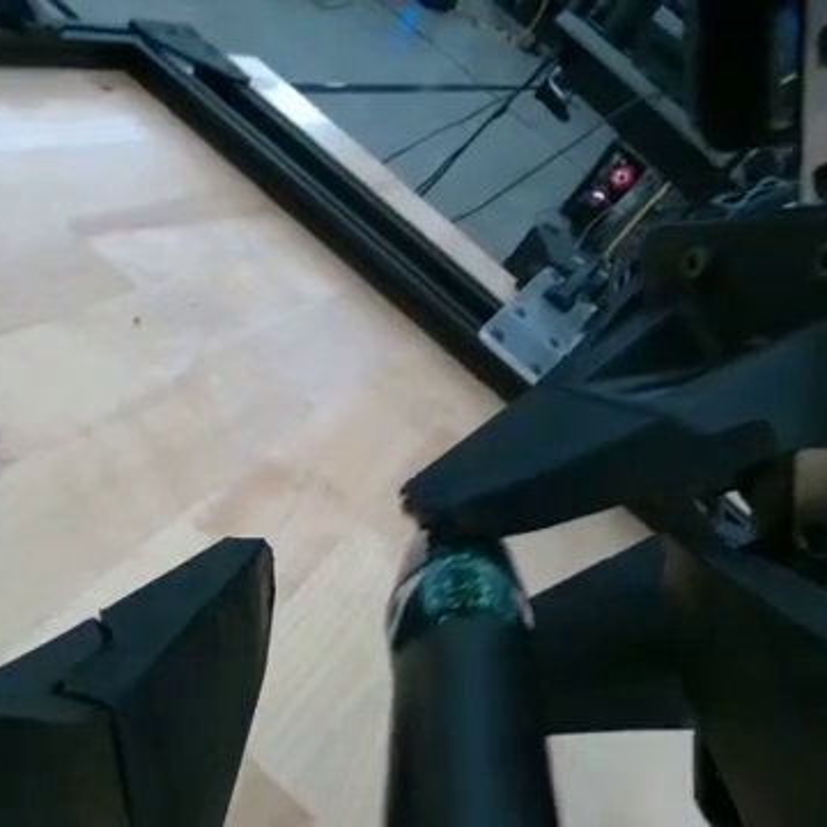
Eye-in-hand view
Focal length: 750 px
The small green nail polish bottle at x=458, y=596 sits 21 millimetres from the gripper's fingertips.
